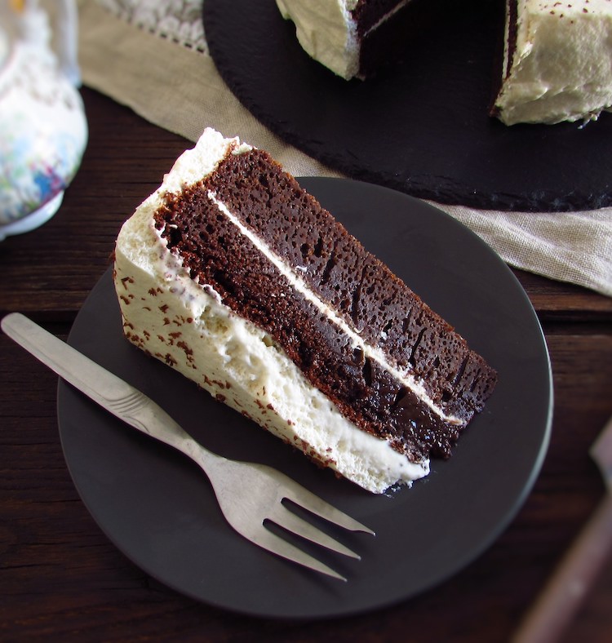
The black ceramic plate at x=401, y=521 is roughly 19 centimeters across.
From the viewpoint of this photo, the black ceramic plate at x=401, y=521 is 43 centimeters away.
